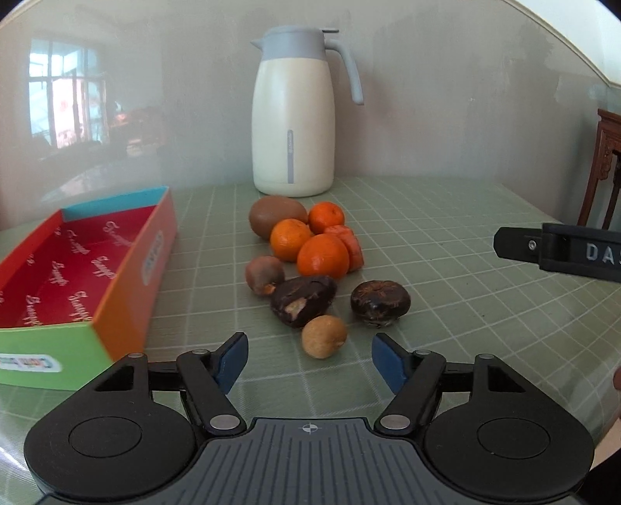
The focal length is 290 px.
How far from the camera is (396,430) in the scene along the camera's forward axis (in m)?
0.058

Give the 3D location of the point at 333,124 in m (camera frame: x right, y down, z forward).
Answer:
(0.035, -0.216, 0.397)

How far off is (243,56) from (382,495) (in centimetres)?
55.8

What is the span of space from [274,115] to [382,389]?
14.15 inches

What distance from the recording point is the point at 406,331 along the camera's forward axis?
0.627ft

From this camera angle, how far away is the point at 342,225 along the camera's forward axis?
29.7cm

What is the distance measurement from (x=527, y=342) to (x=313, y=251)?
185mm

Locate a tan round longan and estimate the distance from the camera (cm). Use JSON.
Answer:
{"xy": [324, 336], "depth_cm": 16.0}

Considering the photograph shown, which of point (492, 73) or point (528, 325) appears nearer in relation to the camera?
point (528, 325)

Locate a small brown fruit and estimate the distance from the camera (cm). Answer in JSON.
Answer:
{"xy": [264, 274], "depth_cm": 21.0}

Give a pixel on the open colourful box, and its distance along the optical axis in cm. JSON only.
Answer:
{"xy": [89, 272], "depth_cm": 24.1}

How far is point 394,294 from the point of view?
0.183m

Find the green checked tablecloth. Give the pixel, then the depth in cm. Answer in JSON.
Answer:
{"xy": [446, 249], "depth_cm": 29.5}

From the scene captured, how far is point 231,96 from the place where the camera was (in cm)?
43.2

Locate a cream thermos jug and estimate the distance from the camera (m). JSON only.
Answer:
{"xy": [293, 117], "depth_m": 0.358}

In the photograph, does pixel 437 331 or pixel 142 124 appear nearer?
pixel 437 331

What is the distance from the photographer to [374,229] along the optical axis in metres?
0.330

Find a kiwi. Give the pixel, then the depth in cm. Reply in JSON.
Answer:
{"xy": [276, 215], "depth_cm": 27.6}

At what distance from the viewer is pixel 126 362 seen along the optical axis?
0.081 m

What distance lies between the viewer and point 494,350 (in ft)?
0.557

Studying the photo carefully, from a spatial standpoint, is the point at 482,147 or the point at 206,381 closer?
the point at 206,381

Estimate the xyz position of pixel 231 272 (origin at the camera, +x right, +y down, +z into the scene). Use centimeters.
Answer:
(-7.0, 0.4, 25.2)

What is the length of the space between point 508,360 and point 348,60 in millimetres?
418
